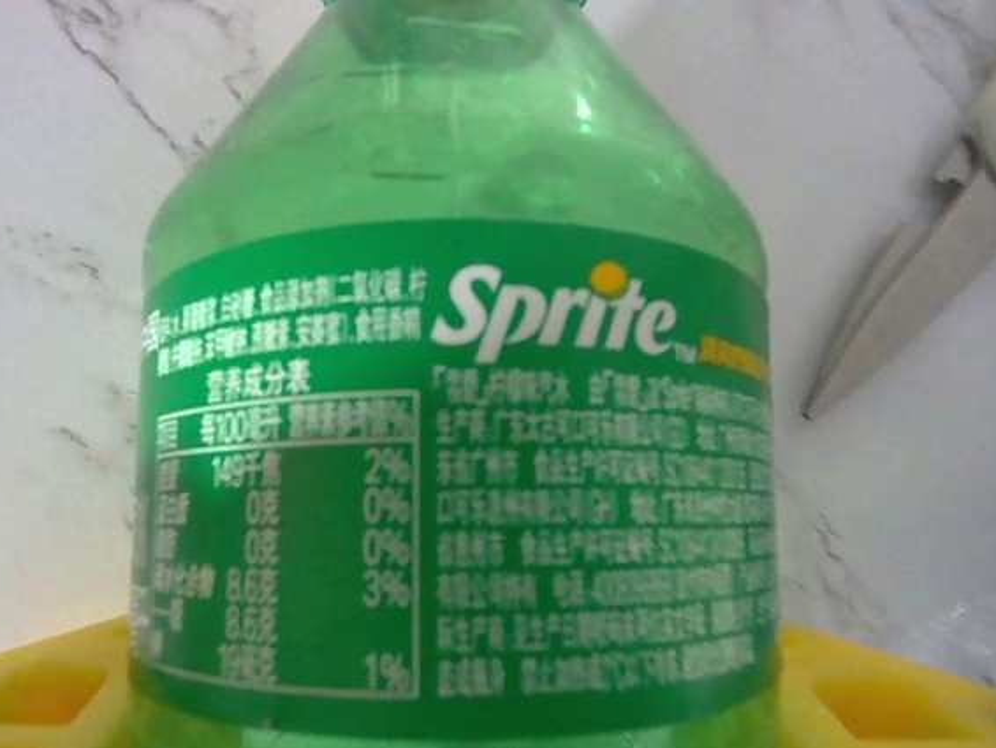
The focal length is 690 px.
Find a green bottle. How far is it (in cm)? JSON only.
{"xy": [453, 602], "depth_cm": 5.4}
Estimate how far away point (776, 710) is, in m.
0.065
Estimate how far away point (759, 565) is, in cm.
6.7
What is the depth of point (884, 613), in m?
0.127
